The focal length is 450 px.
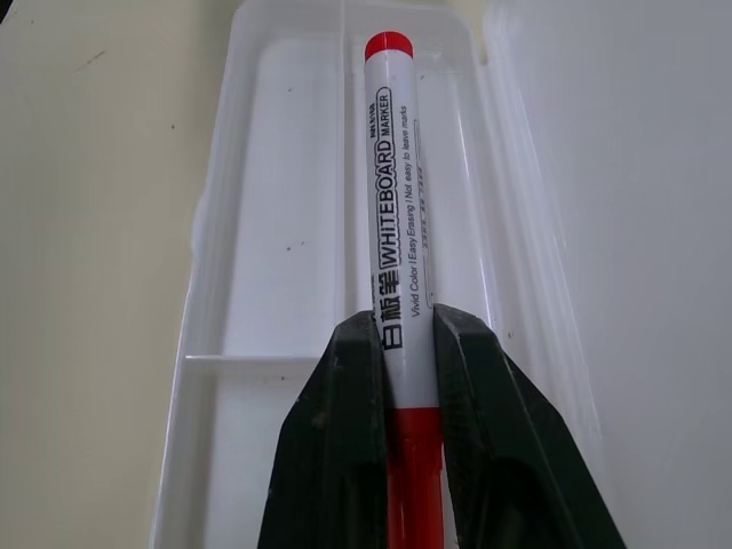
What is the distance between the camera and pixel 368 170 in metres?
0.106

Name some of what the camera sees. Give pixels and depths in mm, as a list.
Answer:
- red marker (394, 247): 96 mm

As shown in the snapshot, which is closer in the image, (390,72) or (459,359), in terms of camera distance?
(459,359)

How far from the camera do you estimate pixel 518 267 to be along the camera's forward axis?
0.143 meters

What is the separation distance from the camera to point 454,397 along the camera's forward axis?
0.074 m

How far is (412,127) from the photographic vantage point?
0.107 metres

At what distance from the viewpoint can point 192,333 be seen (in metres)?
0.133

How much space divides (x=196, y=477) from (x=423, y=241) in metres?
0.085

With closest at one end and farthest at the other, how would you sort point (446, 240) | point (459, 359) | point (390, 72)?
point (459, 359) < point (390, 72) < point (446, 240)

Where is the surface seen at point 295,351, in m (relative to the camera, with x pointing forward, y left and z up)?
(0.130, 0.019, -0.022)

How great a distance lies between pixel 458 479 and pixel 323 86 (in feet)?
0.496

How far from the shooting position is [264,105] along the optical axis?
169 millimetres

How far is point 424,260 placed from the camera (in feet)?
0.322

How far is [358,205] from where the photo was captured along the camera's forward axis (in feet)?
0.498

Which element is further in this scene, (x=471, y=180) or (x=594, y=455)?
(x=471, y=180)

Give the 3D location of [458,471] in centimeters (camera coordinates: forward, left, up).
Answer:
(7.1, -1.5, -3.1)

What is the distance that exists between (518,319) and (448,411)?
69 mm
